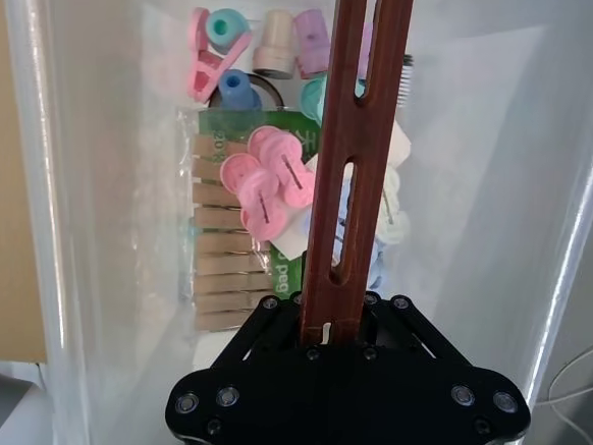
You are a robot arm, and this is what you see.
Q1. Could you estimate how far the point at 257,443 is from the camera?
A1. around 9.9 centimetres

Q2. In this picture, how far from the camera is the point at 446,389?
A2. around 11.1 centimetres

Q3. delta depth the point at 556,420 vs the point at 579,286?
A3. around 18.8 centimetres

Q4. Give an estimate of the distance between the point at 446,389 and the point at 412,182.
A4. around 26.1 centimetres

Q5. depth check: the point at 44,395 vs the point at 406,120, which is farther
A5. the point at 44,395

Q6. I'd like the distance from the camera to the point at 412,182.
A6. around 35.2 centimetres

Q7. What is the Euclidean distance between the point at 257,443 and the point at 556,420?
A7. around 154.5 centimetres

